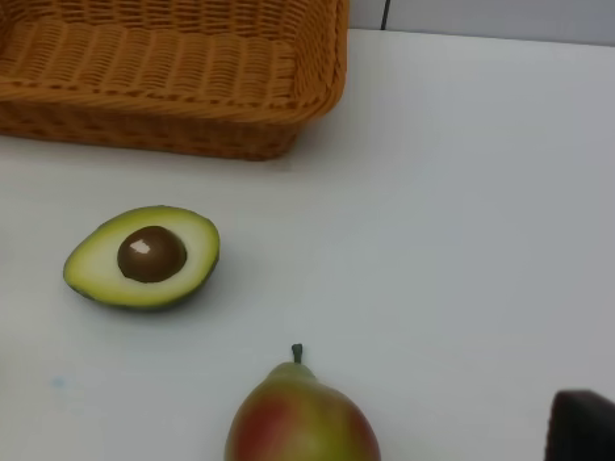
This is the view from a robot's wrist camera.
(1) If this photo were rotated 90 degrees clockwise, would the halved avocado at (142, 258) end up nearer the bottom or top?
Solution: top
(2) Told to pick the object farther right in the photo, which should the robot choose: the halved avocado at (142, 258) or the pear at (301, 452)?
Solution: the pear
